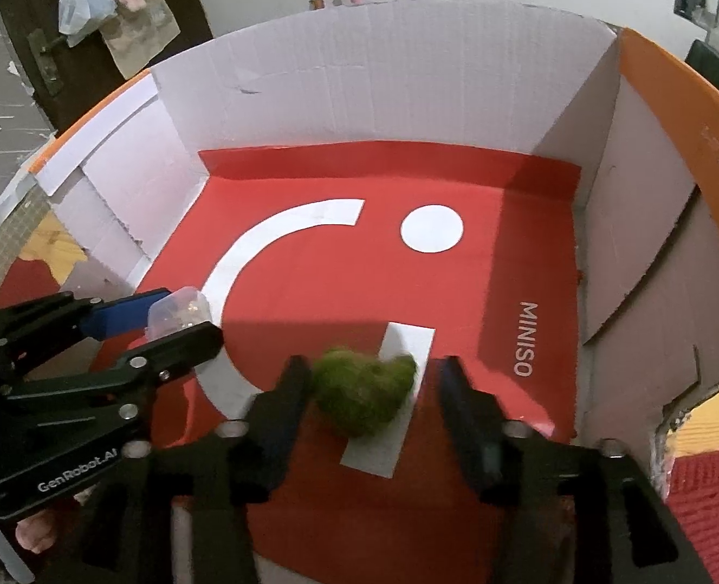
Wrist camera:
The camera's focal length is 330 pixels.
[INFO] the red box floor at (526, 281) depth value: 14.0 cm
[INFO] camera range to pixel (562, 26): 8.5 cm
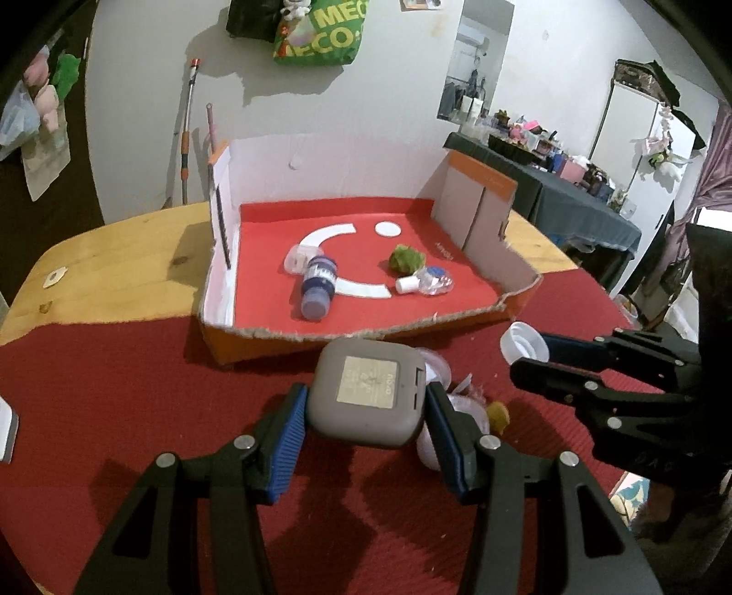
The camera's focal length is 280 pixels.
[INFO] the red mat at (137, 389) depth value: 15.1 cm
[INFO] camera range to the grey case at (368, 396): 10.8 cm
